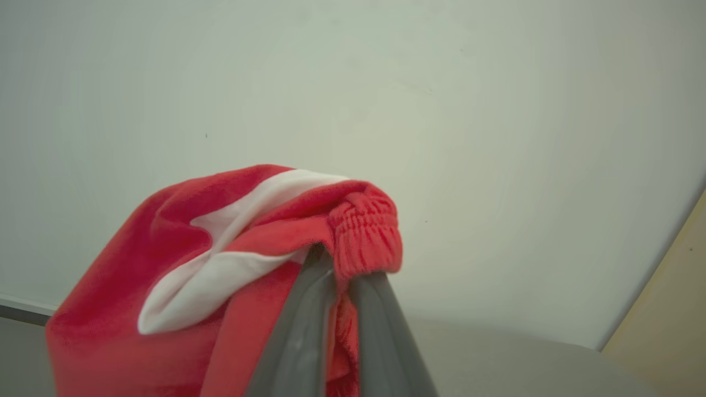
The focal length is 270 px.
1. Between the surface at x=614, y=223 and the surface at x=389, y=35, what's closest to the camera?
The surface at x=389, y=35 is in front.
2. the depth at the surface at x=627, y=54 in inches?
Around 21.1 inches.
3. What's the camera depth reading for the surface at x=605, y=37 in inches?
20.6 inches from the camera.
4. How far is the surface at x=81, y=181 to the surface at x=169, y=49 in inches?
Best guess: 13.5 inches.
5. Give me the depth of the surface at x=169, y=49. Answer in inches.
Looks like 19.6 inches.
